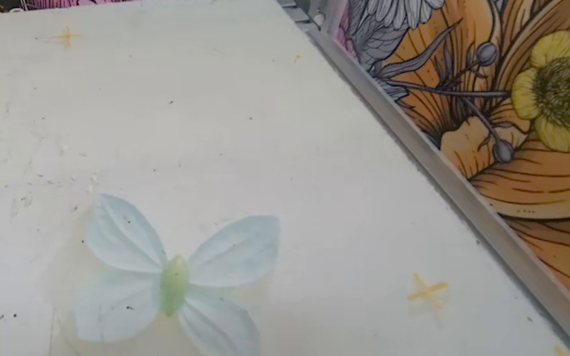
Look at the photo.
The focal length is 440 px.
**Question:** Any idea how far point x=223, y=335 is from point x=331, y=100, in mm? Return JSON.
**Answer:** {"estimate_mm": 182}

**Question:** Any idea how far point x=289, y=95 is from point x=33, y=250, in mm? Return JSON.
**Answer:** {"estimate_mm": 197}

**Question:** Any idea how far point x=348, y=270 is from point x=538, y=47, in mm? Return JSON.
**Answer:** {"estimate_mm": 184}

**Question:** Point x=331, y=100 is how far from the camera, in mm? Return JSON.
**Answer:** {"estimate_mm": 326}

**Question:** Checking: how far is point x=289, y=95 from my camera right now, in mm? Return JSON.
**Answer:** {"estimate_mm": 321}

